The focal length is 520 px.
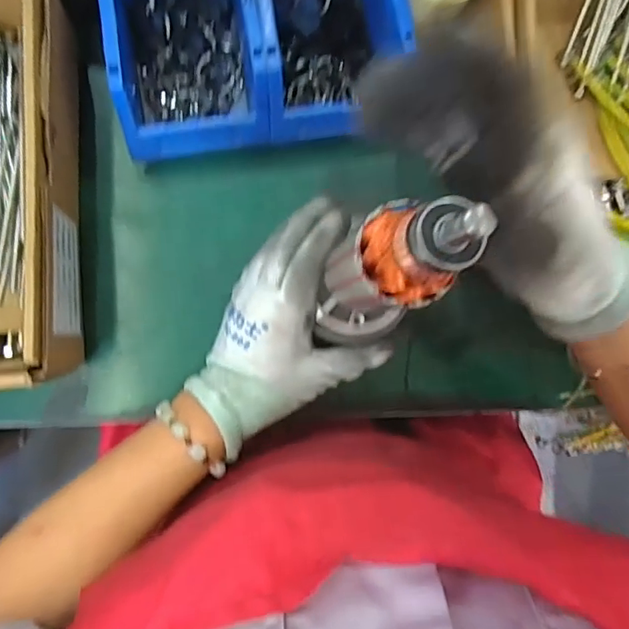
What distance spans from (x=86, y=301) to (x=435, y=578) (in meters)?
0.300

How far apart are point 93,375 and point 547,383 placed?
1.132 feet

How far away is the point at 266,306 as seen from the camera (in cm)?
33.1

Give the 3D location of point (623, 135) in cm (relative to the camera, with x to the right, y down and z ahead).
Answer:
(22.3, -13.0, 38.8)

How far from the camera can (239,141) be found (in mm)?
383

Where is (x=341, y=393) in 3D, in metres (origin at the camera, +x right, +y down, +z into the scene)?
(0.022, 0.068, 0.468)

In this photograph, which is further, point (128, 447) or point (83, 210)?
point (83, 210)

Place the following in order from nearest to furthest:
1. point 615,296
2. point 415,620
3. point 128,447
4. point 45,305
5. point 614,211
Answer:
point 415,620 → point 615,296 → point 45,305 → point 128,447 → point 614,211

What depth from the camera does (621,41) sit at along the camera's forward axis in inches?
15.57

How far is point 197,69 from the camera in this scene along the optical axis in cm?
39.7

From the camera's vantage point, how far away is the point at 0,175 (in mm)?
331

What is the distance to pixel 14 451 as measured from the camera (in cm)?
101.4

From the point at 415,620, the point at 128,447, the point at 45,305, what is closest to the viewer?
the point at 415,620

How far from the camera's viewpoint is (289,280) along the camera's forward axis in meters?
0.324

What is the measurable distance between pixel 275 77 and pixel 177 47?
110mm

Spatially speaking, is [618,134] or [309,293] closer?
[309,293]

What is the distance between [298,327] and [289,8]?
0.895 ft

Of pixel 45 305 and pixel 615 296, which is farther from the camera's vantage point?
pixel 45 305

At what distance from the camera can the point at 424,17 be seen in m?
0.358

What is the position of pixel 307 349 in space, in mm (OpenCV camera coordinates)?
(-5, 22, 340)

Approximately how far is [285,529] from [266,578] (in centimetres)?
2.5

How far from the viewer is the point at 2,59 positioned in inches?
13.14

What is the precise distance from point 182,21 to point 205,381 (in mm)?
285
